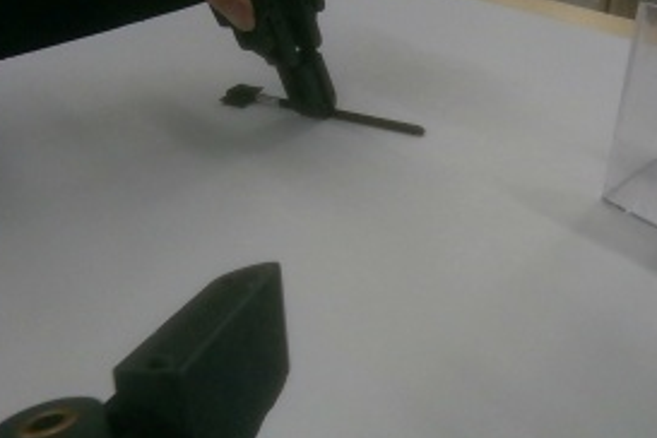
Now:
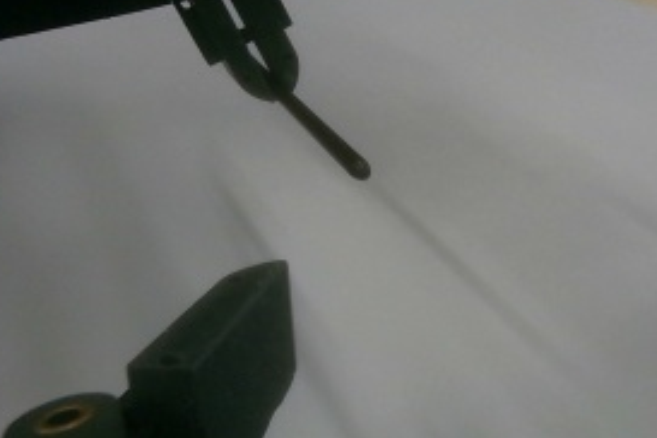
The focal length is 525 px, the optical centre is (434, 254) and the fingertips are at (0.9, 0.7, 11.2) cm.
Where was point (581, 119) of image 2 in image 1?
[471, 116]
